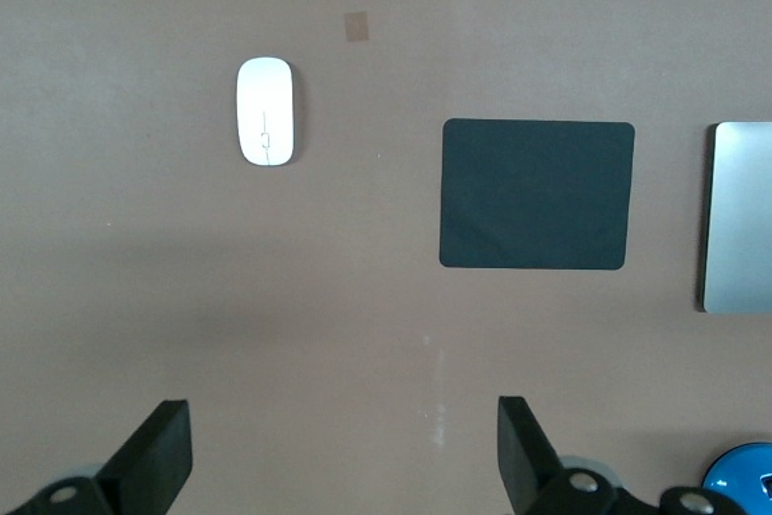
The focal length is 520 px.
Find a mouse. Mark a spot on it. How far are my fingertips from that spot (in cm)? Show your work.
Where the fingertips would meet: at (346, 407), depth ≈ 16.4 cm
Mouse: at (267, 113), depth ≈ 54.6 cm
Forward = object depth − fingertip depth = 54.6 − 16.4 = 38.2 cm
Right of the fingertips ≈ -10.7 cm
Down from the fingertips ≈ -16.5 cm
Straight-line distance = √(forward² + right² + down²) = √(38.2² + (-10.7)² + (-16.5)²) = 43.0 cm
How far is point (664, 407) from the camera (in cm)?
60.1
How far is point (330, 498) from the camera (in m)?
0.616
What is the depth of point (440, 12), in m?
0.537
